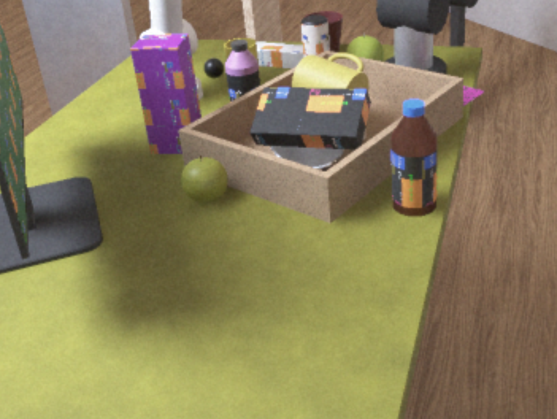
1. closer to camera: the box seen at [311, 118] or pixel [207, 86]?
box seen at [311, 118]
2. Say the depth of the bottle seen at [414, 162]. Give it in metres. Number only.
1.025
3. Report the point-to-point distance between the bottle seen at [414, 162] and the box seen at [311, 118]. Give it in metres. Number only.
0.203
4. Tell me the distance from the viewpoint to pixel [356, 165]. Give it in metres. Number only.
1.090
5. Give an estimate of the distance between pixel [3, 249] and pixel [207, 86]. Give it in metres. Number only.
0.610
